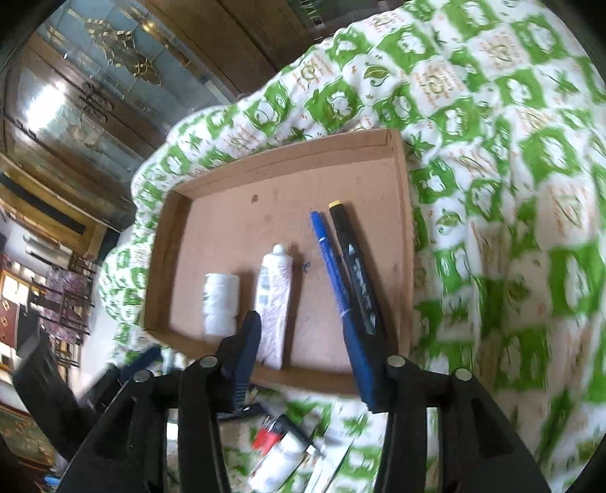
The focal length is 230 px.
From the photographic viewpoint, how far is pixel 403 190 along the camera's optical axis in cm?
14.7

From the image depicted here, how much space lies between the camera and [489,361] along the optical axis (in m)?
0.106

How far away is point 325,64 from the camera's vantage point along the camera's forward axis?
0.147 meters

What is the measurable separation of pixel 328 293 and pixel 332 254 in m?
0.032

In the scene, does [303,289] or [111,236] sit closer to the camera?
[303,289]

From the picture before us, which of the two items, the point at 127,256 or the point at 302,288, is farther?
the point at 127,256

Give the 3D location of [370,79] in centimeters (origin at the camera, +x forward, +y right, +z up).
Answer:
(14.1, 5.4, 14.0)

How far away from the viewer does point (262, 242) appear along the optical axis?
0.762 feet

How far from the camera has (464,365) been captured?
0.325 feet

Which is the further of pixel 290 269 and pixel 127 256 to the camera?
pixel 127 256

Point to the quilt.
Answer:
[492,114]

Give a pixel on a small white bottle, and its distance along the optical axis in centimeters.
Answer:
(221,303), 20.0 centimeters

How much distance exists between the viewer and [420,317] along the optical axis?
0.154 m

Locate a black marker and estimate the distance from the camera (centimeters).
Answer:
(356, 273), 16.9 centimeters

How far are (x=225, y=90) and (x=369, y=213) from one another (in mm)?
1009

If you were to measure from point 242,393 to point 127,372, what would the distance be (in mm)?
191

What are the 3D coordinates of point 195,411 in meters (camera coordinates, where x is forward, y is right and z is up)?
(0.051, -0.031, -0.045)

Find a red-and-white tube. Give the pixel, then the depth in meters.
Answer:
(280,448), 0.150 meters

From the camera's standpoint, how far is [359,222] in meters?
0.193

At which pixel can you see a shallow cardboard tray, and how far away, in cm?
(235, 212), 26.4 cm

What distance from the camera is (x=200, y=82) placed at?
2.436 ft

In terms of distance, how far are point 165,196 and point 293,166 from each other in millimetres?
207

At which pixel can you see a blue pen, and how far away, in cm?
(331, 266), 18.3 cm
